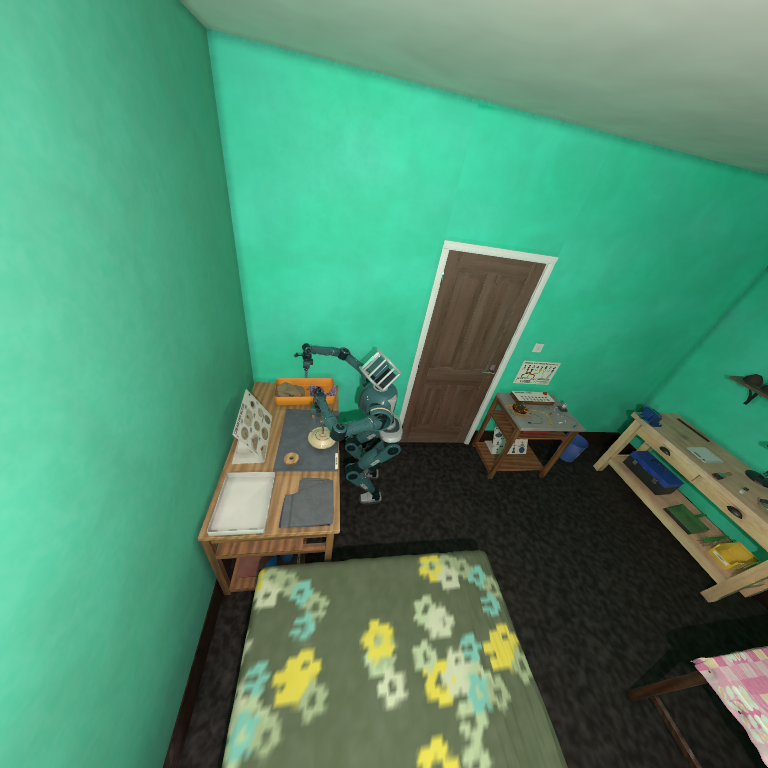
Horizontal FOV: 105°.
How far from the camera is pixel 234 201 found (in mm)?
1703

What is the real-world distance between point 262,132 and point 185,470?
1.757 metres

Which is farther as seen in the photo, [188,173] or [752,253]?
[752,253]

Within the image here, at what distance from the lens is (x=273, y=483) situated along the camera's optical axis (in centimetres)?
169.7

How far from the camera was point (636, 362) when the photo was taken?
2927mm

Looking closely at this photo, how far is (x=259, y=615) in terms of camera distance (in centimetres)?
141.4

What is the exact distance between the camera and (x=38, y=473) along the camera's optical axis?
627mm

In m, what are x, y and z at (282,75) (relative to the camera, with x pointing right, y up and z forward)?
(-0.499, 1.515, 1.426)

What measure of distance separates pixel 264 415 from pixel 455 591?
63.97 inches

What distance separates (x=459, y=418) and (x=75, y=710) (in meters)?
2.881

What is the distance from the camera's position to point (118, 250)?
83.2 cm

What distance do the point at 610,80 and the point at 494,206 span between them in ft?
2.793

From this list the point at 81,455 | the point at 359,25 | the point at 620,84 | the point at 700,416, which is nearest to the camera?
the point at 81,455

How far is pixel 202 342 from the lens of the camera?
4.661 feet

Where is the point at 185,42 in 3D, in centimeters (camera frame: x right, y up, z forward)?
(-78.0, 134.2, 114.0)

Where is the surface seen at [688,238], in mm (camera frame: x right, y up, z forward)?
(2316, 1107, 2208)

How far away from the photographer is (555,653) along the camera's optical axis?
75.34 inches

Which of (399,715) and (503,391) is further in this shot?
(503,391)

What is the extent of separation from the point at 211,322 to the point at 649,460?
404.3 cm

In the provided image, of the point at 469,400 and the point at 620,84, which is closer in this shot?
the point at 620,84

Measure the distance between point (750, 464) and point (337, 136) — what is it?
4073 millimetres

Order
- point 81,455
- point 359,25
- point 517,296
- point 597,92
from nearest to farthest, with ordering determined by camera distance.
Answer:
point 81,455 → point 359,25 → point 597,92 → point 517,296

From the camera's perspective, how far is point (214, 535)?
145.1 cm
